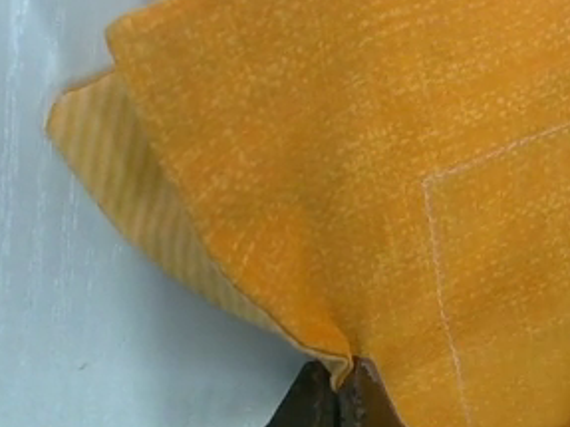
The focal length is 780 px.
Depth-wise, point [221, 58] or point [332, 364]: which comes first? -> Looking at point [221, 58] and point [332, 364], the camera sits closer to point [221, 58].
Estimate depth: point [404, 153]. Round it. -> Seen from the camera, point [404, 153] lies at a depth of 5 in.
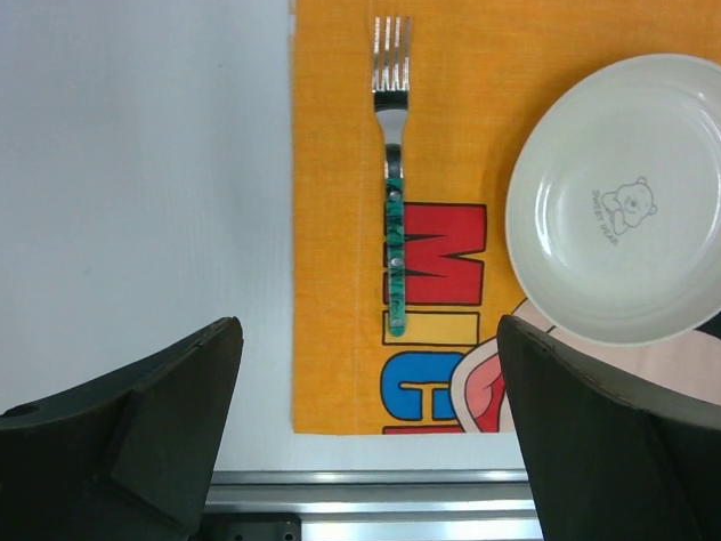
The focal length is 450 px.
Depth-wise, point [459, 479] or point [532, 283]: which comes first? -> Looking at point [459, 479] and point [532, 283], the camera sits closer to point [532, 283].
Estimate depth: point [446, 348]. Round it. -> Seen from the camera, point [446, 348] lies at a depth of 13 in.
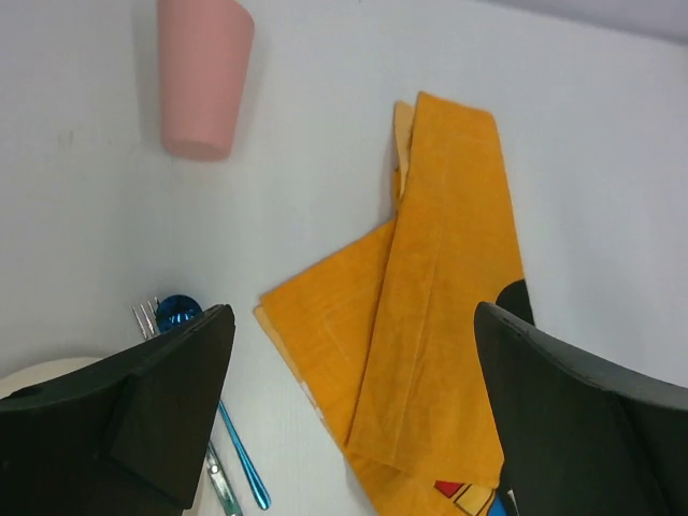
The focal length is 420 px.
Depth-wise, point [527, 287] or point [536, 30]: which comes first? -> Looking at point [527, 287] and point [536, 30], the camera sits closer to point [527, 287].
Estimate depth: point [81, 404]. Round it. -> Seen from the camera, point [81, 404] lies at a depth of 3 in.
